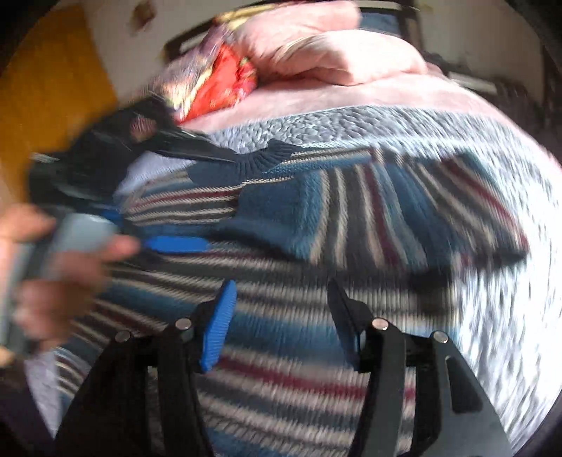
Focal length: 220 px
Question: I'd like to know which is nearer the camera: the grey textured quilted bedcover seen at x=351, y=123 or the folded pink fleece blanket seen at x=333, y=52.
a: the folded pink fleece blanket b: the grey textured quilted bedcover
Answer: b

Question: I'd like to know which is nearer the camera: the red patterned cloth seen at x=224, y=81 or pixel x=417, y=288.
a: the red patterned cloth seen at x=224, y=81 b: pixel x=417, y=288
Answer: b

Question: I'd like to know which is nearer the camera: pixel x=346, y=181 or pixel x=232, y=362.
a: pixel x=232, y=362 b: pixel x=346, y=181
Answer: a

